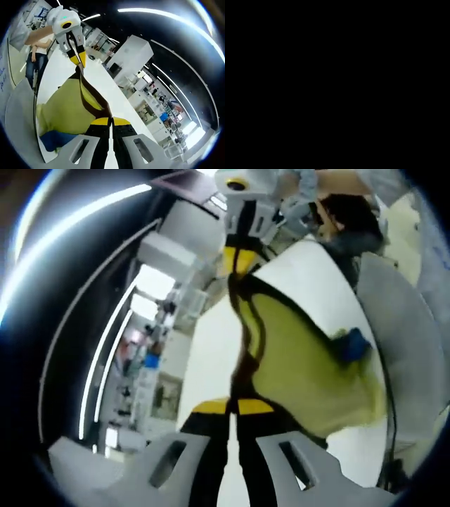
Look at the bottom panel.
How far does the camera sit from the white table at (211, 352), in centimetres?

I'd say 95.1 cm.

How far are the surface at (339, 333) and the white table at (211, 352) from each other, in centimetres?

Roughly 75.4 cm in a straight line.

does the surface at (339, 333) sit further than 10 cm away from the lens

yes

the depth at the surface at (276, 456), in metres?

It's 0.044 m away.

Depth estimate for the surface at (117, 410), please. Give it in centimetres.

Depth: 394.6 cm.

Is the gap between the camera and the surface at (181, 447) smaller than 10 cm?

yes

